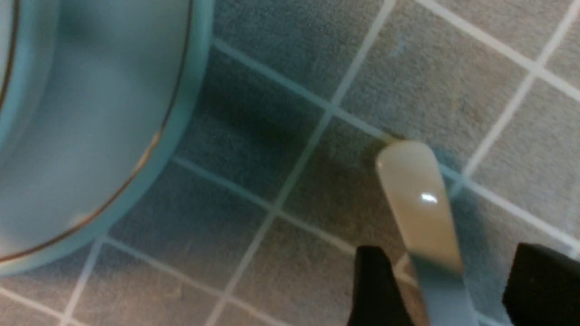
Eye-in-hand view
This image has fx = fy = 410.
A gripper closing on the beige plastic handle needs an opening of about 18 millimetres.
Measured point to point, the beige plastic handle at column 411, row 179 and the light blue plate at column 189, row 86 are 72 millimetres apart.
